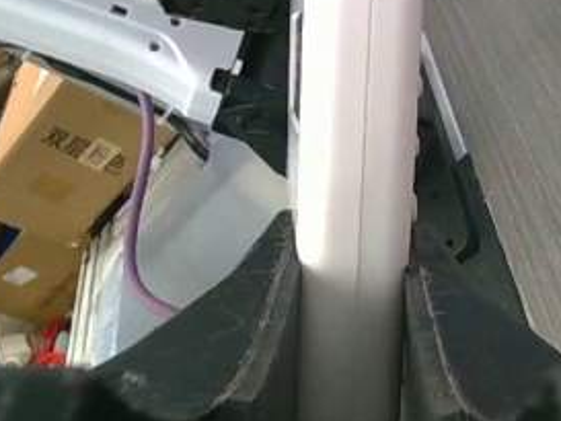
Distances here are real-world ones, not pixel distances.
**Any idea how far the spot at pixel (x=124, y=74) is from the spot at pixel (x=44, y=138)?**
52.8 centimeters

**Any idea how far the spot at pixel (x=136, y=331) is from the spot at pixel (x=206, y=70)?**
44.5 centimeters

**Any idea how far the spot at pixel (x=114, y=259) is from the spot at pixel (x=559, y=309)?**
66.7 centimeters

**whether the spot at pixel (x=114, y=259) is farther from the viewer than the spot at pixel (x=527, y=413)**
Yes

**how far away is the spot at pixel (x=136, y=331) from the camera in this shot**
82.3 centimeters

**which one is more distant the spot at pixel (x=559, y=309) or the spot at pixel (x=124, y=74)**
The spot at pixel (x=124, y=74)

